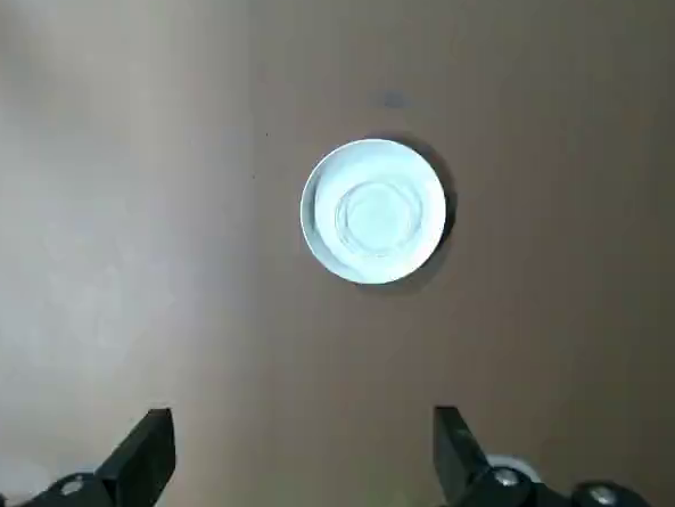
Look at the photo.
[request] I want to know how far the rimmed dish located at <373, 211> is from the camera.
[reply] approx. 0.575 meters
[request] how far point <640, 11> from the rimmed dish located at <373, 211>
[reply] approx. 0.384 meters
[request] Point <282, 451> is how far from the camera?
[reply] approx. 0.652 meters
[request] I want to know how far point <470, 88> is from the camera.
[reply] approx. 0.542 meters
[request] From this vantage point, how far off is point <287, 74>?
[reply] approx. 0.548 meters
